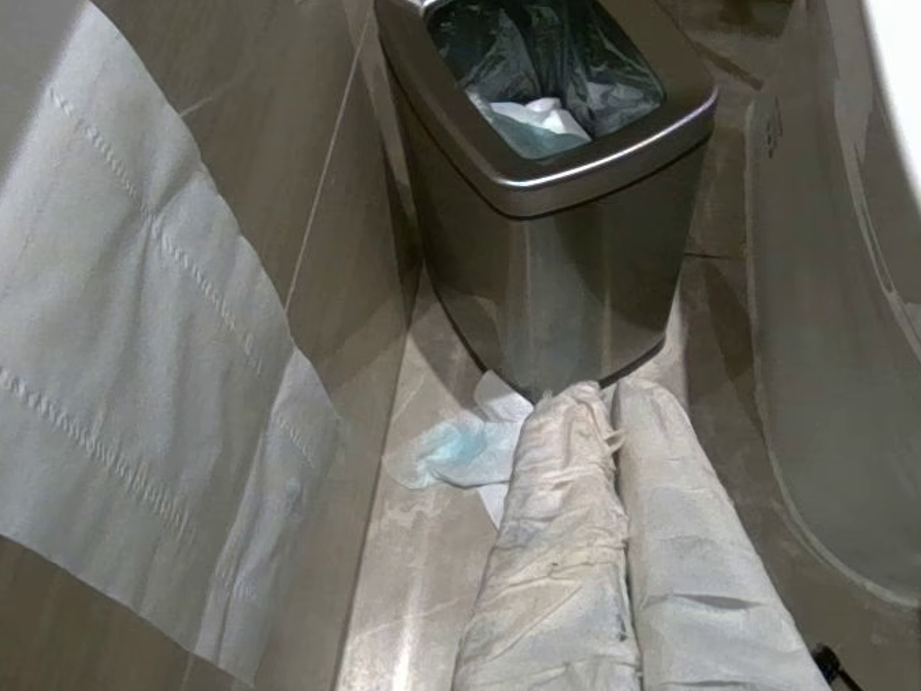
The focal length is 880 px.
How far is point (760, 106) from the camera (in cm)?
88.2
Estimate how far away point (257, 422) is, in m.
0.264
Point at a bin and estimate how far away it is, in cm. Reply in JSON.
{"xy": [553, 207], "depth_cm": 56.2}
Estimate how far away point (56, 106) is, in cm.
16.1
